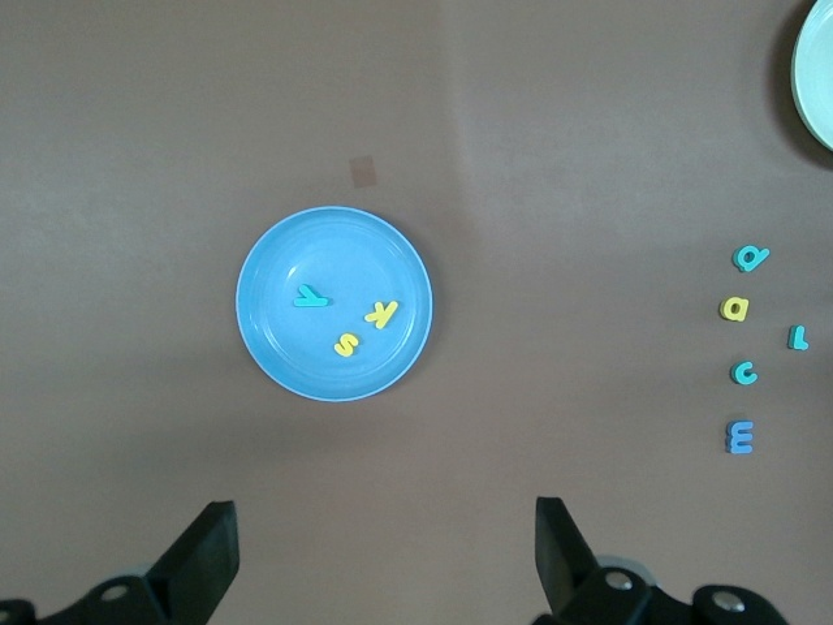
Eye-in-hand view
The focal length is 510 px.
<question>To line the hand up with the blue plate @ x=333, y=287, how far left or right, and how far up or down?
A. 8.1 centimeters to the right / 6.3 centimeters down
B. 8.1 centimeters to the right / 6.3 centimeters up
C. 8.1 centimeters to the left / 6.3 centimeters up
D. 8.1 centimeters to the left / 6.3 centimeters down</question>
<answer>C</answer>
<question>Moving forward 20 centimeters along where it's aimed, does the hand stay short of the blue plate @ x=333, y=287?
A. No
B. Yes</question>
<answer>B</answer>
